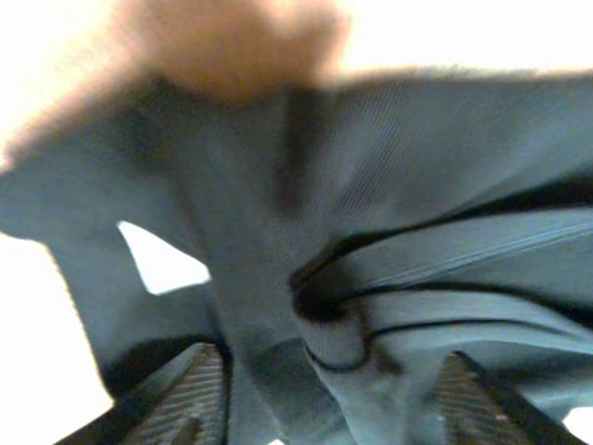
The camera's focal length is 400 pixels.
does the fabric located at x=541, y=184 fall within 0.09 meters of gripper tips Yes.
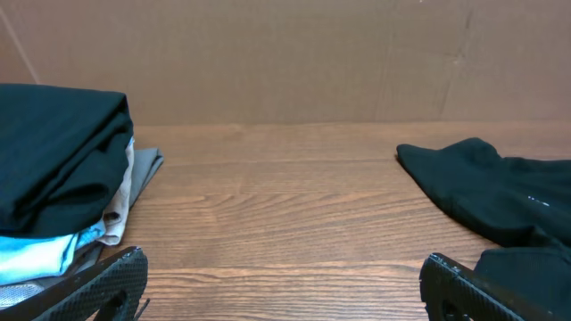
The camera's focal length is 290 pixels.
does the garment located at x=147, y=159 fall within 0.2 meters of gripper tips No.
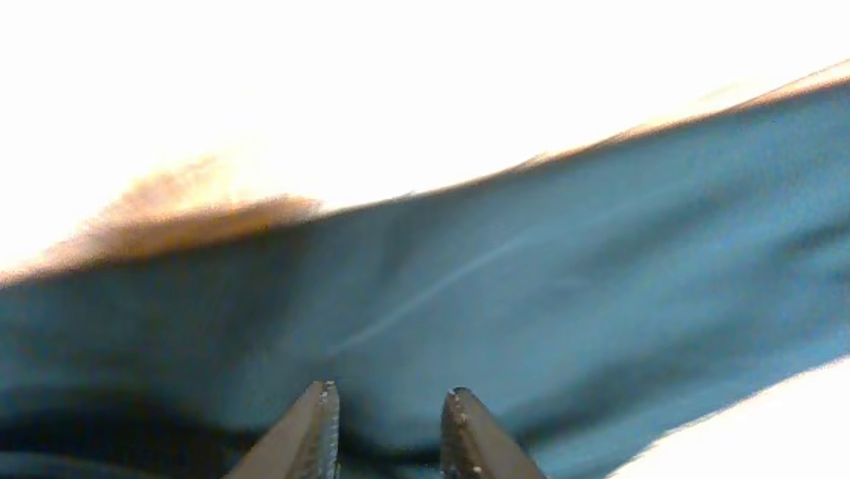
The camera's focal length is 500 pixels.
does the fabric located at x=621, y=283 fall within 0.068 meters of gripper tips No.
